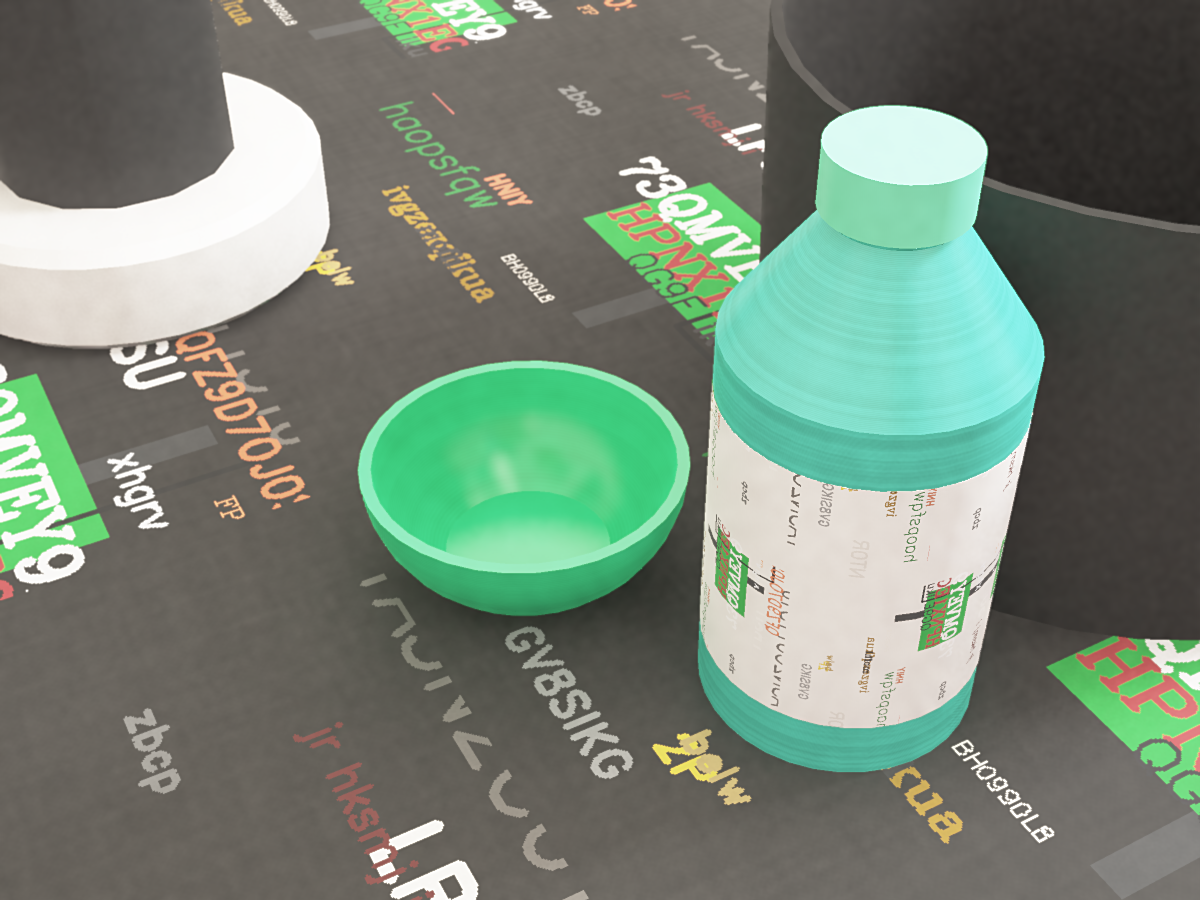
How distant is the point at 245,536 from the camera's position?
412 millimetres

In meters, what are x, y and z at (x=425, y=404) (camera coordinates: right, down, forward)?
(-0.045, -0.012, 0.407)

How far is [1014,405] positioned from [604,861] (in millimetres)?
128

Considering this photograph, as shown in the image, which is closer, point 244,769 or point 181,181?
point 244,769

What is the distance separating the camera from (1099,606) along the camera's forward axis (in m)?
0.378

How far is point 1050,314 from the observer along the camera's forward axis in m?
0.333

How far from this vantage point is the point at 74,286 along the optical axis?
0.458 m

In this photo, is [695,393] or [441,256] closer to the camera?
[695,393]

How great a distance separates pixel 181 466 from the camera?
43.4cm

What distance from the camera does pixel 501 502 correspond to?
0.416 m

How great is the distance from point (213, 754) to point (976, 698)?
0.176m

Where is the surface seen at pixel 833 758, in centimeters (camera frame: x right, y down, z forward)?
(5.2, 6.8, 34.9)

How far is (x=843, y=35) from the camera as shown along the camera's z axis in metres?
0.454

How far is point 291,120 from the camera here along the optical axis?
0.516 metres

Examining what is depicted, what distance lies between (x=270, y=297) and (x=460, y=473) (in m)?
0.113

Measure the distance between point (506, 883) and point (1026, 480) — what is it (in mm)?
148
